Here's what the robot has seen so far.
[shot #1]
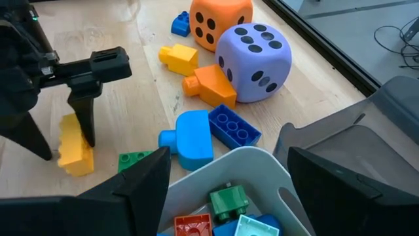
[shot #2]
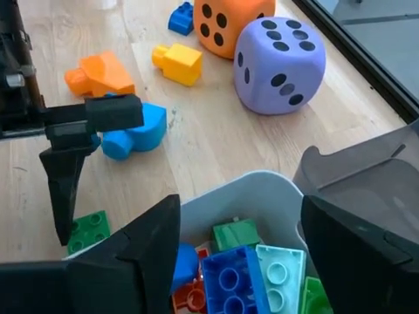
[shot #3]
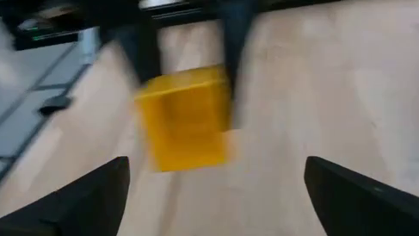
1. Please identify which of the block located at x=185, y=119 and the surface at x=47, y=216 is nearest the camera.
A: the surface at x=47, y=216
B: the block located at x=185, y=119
A: the surface at x=47, y=216
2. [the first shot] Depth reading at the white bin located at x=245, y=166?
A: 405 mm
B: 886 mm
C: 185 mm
C: 185 mm
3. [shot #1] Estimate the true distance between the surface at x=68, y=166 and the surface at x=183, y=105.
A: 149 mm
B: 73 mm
A: 149 mm
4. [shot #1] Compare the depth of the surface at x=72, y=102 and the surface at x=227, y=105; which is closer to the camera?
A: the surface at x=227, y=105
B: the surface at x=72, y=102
B: the surface at x=72, y=102
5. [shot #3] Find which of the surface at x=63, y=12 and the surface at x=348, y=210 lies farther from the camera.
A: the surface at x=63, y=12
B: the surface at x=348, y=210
A: the surface at x=63, y=12
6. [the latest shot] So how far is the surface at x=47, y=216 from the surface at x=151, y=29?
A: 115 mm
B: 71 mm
A: 115 mm
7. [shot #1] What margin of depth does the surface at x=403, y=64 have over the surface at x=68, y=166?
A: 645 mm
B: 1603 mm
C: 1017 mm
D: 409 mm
B: 1603 mm
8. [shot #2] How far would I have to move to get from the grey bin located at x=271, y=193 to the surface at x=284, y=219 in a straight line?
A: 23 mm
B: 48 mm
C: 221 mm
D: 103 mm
A: 23 mm
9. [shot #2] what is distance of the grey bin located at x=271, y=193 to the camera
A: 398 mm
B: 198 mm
B: 198 mm
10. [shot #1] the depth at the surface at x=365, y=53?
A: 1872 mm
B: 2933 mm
A: 1872 mm
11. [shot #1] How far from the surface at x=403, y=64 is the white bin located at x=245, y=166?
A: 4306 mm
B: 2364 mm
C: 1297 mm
B: 2364 mm
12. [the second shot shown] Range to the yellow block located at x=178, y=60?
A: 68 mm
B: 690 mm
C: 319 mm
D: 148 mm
C: 319 mm
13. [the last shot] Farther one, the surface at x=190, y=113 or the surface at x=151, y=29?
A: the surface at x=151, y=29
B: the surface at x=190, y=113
A: the surface at x=151, y=29
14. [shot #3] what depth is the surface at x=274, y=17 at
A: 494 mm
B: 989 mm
A: 494 mm
